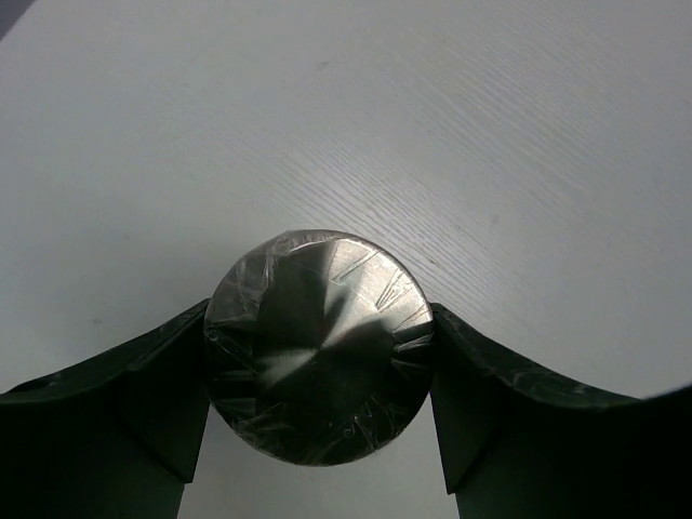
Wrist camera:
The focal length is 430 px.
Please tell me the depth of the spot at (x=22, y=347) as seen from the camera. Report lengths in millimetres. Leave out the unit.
262
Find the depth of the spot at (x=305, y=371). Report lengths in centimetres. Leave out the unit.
11.6
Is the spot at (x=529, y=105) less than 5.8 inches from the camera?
no
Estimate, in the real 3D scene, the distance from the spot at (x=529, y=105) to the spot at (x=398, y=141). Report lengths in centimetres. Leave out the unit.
9.5
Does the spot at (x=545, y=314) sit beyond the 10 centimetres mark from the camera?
yes
